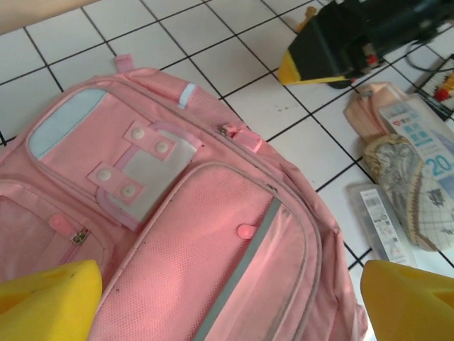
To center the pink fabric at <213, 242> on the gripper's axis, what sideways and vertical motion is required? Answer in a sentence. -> The in-plane displacement from the gripper axis to the pink fabric at <213, 242> amounts to 1 cm left and 11 cm down.
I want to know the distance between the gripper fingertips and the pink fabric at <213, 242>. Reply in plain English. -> Straight-line range from the fingertips to the pink fabric at <213, 242>: 18 cm.
